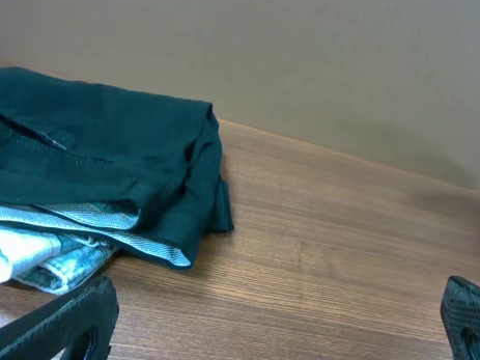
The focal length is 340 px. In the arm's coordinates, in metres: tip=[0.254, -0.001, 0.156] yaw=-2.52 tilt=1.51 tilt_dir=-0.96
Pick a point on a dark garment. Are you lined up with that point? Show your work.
Dark garment: pixel (59, 141)
Going straight down, the gripper lands: below the image
Error right in the image ≈ -0.180 m
Error up in the image ≈ 0.212 m
Image right, in the arm's axes = (cos(yaw), sin(yaw)) = (cos(-2.52), sin(-2.52)) = (-0.813, -0.582)
Image up, in the arm's axes = (-sin(yaw), cos(yaw)) = (0.582, -0.813)
Move = error right · image right + error up · image up = -0.180 · (-0.813, -0.582) + 0.212 · (0.582, -0.813) = (0.270, -0.068) m
New position = tip + move = (0.254, -0.001) + (0.270, -0.068) = (0.524, -0.069) m
Length of the move = √(0.270² + (-0.068)²) = 0.278 m
Lined up (within 0.02 m)? 0.278 ≥ 0.02, so no
